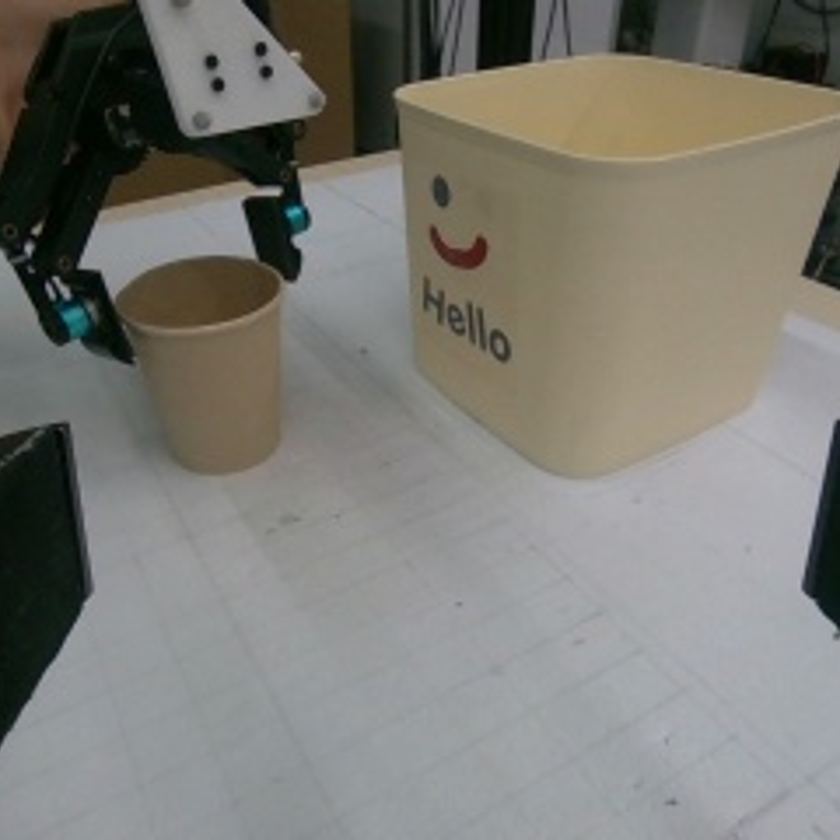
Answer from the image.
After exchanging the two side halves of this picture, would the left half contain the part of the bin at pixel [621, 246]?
yes
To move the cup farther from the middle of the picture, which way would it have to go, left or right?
left
